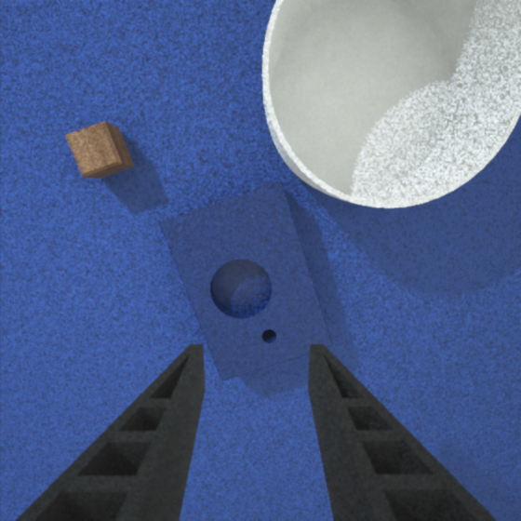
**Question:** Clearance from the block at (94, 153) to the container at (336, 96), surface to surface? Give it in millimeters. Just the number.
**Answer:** 63

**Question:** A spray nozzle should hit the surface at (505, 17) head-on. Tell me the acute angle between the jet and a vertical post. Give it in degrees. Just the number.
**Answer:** 88

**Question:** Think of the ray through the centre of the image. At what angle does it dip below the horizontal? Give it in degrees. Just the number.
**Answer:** 78

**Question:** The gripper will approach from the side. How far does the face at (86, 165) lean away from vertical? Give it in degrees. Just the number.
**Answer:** 90

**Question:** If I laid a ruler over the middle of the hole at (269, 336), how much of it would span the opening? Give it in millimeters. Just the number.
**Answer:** 7

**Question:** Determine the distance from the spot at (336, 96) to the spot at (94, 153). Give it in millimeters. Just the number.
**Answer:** 105

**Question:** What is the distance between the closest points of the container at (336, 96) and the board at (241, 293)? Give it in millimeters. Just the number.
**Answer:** 6

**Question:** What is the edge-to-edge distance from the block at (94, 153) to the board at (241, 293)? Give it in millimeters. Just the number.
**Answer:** 28

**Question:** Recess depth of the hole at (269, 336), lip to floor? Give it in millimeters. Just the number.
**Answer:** 10

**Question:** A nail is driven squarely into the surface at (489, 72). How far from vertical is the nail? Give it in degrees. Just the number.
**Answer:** 86

